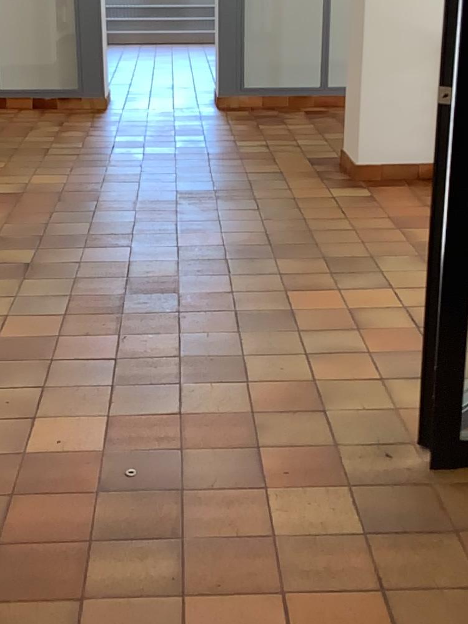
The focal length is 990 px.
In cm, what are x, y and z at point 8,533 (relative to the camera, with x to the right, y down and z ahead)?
(-63, 61, 281)

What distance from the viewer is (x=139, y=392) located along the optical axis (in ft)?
12.0

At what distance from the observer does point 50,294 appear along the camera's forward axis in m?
4.58

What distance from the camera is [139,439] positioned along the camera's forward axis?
131 inches

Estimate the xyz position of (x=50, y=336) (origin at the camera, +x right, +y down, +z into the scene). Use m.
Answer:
(-0.76, 0.10, 4.14)

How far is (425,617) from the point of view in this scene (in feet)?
8.14

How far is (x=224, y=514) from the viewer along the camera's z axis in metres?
2.91

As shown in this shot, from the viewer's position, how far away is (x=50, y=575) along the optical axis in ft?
8.64

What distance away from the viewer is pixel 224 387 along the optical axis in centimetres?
370

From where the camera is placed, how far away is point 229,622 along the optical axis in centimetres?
246

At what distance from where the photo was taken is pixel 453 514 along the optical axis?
290 cm
